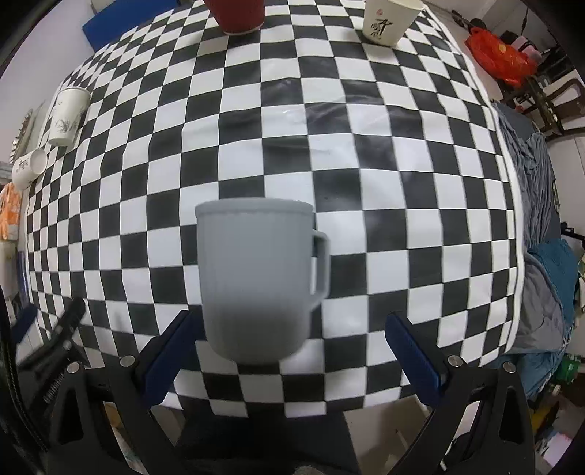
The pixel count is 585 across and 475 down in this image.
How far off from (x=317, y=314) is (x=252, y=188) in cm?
13.3

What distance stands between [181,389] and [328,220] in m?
0.261

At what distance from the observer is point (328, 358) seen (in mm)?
207

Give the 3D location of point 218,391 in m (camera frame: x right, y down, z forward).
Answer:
(-0.082, 0.164, 0.212)

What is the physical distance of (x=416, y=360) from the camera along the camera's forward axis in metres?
0.073

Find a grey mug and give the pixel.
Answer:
[256,281]

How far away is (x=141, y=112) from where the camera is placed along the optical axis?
20.7 cm

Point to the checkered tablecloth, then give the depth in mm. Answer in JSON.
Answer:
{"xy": [365, 145], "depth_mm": 201}

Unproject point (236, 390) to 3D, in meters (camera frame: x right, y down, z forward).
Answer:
(-0.061, 0.158, 0.211)

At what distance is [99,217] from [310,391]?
330 millimetres

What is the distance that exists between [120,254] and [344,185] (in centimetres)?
26.1

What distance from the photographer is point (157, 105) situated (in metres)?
0.206

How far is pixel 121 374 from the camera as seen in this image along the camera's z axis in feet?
0.177

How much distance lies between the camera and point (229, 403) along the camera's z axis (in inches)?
8.34

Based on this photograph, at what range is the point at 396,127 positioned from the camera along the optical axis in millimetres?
200

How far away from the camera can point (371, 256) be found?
0.204 metres
